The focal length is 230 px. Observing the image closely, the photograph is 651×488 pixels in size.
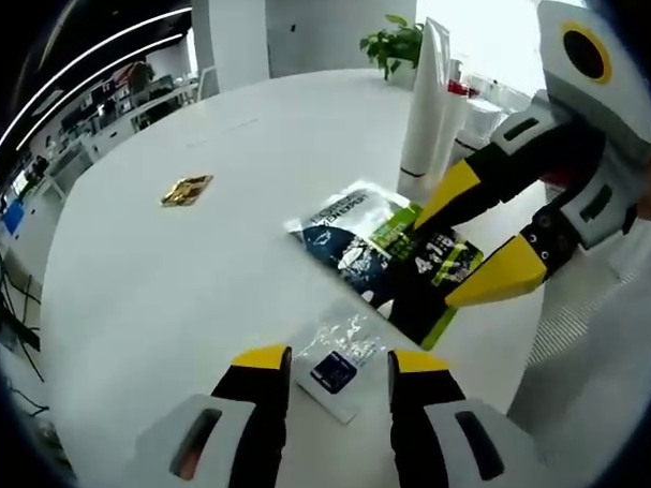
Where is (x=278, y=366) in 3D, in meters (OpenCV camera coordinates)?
(-0.019, 0.048, 0.079)

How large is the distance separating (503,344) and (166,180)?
467mm

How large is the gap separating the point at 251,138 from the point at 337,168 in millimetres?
190

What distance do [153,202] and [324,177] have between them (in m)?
0.25

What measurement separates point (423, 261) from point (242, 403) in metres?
0.17

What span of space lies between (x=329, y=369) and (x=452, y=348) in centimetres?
8.8

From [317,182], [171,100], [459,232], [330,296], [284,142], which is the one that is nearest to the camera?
[330,296]

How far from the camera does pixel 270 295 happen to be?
16.6 cm

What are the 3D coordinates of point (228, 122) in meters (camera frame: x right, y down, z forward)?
(-0.226, -0.281, 0.440)

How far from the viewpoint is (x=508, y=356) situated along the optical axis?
0.12 metres

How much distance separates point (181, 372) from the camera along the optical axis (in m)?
0.12

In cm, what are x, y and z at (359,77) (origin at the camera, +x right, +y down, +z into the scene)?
(15.2, -78.2, 85.2)

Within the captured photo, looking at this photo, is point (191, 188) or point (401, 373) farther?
point (191, 188)

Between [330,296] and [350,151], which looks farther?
[350,151]

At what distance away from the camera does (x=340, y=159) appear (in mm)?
292

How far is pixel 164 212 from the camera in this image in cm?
23.8

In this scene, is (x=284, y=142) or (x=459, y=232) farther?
(x=284, y=142)

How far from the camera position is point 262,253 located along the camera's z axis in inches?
7.54

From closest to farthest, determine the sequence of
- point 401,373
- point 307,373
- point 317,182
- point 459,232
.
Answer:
point 401,373 → point 307,373 → point 459,232 → point 317,182

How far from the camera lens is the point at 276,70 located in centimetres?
264.2

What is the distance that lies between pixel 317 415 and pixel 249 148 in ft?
1.18

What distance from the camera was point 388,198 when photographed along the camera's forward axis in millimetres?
229

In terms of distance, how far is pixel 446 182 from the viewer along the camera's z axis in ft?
0.34
